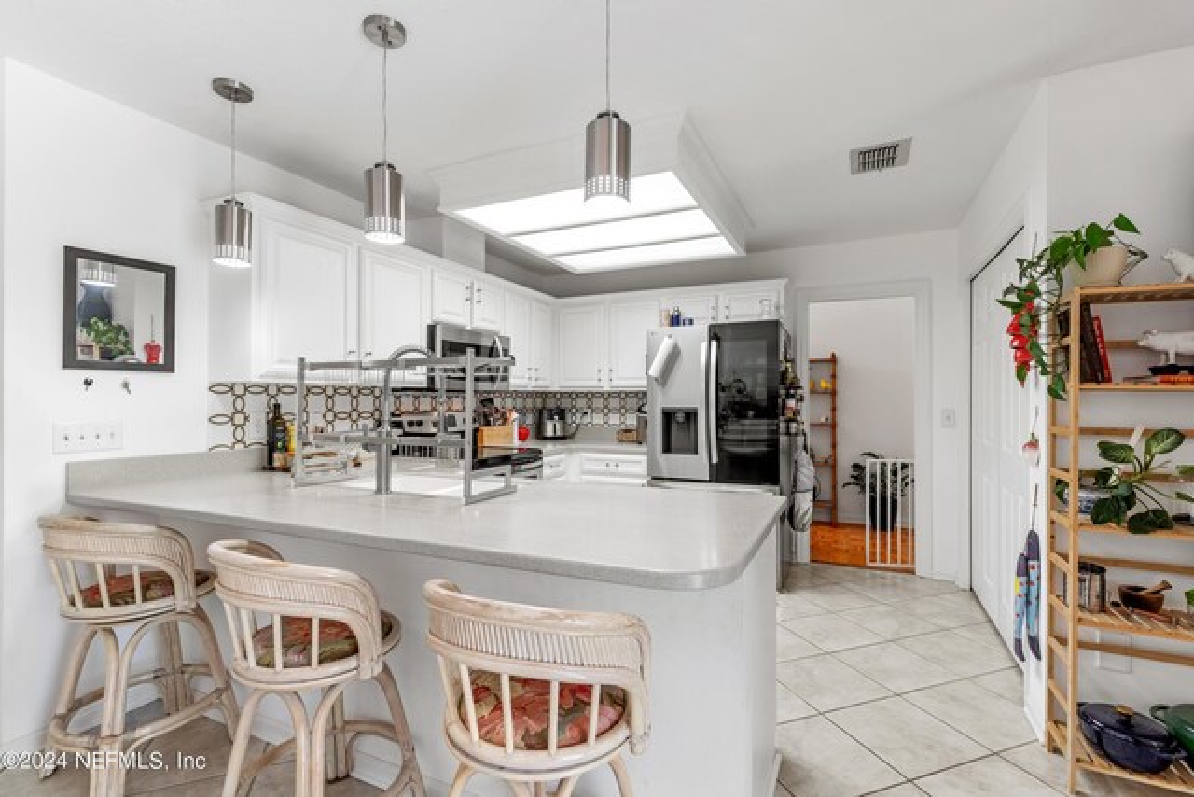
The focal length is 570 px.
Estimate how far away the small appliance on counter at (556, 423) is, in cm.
500.0
